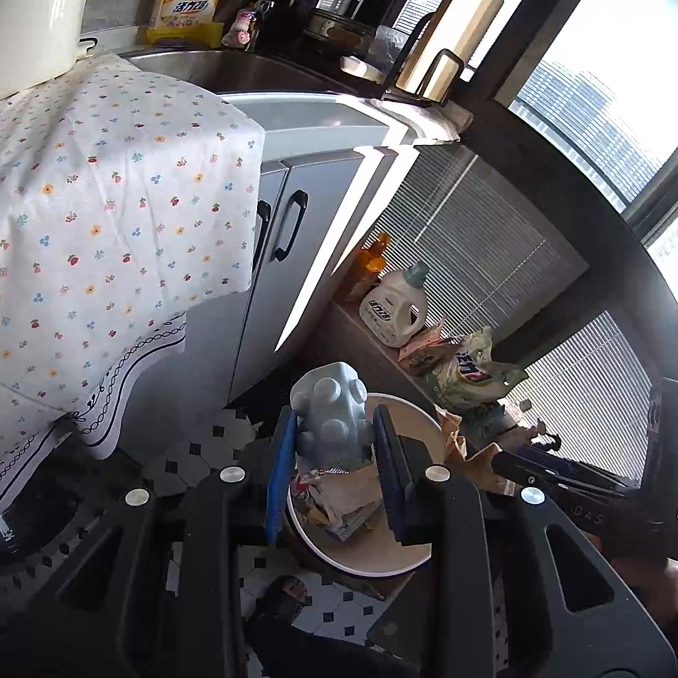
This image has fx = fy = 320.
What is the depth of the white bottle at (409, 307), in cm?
81.4
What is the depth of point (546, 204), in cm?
51.6
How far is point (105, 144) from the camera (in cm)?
15.0
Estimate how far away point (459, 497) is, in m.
0.066
